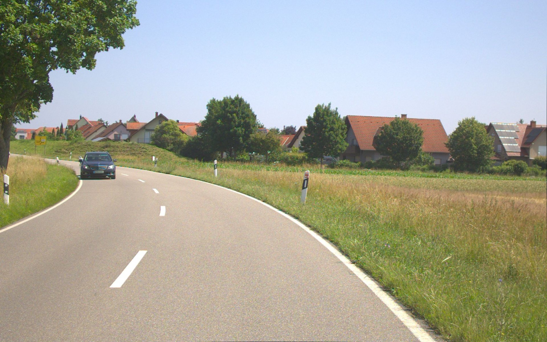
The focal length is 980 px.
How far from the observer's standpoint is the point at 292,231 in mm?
18312

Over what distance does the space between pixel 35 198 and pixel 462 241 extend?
15603 millimetres

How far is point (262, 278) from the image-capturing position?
11.7m

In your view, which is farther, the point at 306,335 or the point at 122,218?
the point at 122,218

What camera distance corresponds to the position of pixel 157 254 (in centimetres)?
1427

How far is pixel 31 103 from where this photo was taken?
41.6 m

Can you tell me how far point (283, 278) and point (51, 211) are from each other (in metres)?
14.0

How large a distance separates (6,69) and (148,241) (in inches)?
946

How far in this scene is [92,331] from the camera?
27.0 ft

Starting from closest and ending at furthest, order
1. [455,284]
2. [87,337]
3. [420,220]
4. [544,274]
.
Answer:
1. [87,337]
2. [455,284]
3. [544,274]
4. [420,220]

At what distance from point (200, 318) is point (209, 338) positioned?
973mm

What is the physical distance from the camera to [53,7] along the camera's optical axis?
131 ft

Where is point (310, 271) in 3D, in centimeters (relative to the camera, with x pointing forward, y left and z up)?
(1238, -49, -130)

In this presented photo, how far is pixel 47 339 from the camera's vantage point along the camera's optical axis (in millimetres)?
7870

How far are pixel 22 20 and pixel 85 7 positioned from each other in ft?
10.9

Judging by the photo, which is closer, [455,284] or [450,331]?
[450,331]

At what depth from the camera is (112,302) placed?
388 inches

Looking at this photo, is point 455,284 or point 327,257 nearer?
point 455,284

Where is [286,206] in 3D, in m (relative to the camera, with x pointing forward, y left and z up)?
(25.20, -0.39, -0.99)

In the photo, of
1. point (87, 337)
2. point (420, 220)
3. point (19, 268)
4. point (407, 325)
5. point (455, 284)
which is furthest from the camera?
point (420, 220)

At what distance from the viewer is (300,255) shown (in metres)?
14.2

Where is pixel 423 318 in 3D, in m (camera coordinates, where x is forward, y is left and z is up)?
(9.01, -1.40, -1.38)

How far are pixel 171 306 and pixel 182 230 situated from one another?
29.0ft
